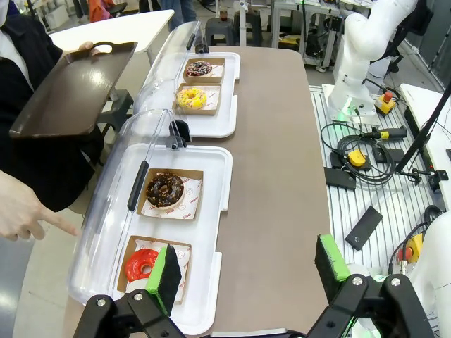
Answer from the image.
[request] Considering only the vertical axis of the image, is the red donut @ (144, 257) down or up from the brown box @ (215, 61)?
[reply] down
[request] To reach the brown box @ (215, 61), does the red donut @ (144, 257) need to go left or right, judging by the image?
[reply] right
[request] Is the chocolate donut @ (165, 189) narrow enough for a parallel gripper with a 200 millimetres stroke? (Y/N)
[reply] Y
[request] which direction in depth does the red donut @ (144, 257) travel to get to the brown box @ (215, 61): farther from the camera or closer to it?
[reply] farther
